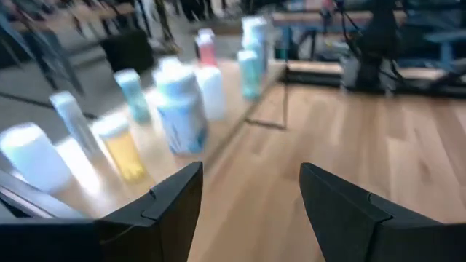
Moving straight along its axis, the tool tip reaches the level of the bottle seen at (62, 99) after 12.7 cm.
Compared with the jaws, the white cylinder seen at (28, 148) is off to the left.
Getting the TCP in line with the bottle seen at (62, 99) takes 17.8 cm left and 0.9 cm up.
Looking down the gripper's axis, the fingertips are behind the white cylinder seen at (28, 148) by 8.1 cm.
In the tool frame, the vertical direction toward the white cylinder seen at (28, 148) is down.
